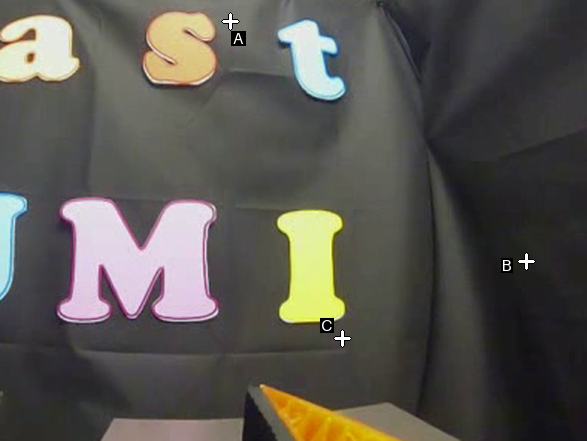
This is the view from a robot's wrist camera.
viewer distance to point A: 132.2 cm
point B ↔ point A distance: 107.5 cm
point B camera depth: 99.9 cm
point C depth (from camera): 114.6 cm
